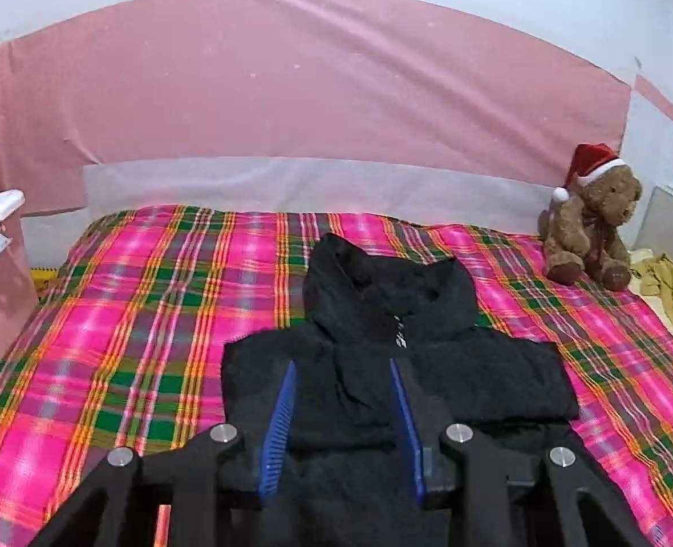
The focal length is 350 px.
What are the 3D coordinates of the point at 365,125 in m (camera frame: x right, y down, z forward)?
(0.074, -0.375, 0.832)

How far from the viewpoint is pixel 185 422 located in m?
0.38

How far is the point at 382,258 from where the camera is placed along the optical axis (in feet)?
2.38

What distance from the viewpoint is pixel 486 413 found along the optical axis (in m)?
0.39

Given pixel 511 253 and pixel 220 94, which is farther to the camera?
pixel 511 253

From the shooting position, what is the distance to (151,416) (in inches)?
14.79

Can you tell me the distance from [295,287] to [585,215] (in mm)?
849

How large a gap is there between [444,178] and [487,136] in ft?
0.60

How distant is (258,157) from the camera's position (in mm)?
845

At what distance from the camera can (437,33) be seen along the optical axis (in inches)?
27.93

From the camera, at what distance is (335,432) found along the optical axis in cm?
36.6

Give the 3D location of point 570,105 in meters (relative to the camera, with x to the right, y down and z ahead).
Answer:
(0.724, -0.521, 0.816)

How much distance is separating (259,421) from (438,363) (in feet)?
1.37

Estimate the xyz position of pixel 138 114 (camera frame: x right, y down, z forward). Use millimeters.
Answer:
(-515, -413, 735)

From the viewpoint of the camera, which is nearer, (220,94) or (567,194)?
(220,94)

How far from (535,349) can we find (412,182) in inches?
23.01

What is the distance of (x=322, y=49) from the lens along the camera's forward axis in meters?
0.72

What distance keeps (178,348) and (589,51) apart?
134.2 cm

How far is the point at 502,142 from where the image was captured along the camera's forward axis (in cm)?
87.6

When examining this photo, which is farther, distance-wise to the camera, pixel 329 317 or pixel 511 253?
pixel 511 253

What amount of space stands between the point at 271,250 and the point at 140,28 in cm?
68.3

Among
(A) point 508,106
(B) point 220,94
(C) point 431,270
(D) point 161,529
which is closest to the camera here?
(D) point 161,529

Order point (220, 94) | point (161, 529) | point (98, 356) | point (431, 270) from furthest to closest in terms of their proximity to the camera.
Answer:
point (220, 94)
point (431, 270)
point (98, 356)
point (161, 529)
